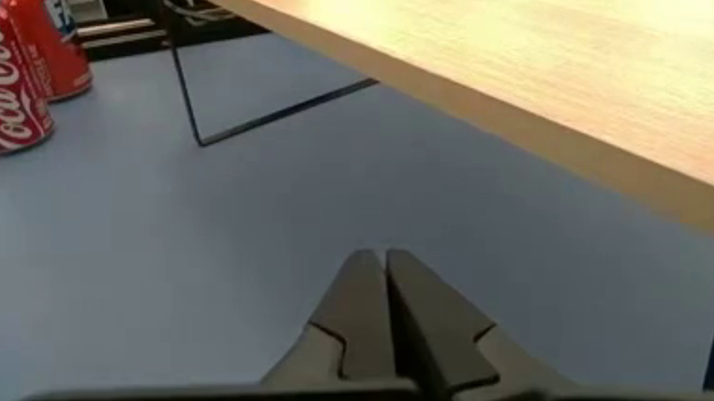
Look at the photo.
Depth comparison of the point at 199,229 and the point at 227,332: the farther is the point at 199,229.
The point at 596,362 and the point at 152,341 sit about 219 mm from each other.
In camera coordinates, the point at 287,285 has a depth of 342 mm.
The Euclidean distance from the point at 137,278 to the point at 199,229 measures 55 mm.
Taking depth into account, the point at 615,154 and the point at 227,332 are 234 mm apart.
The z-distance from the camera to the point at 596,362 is 286 mm.
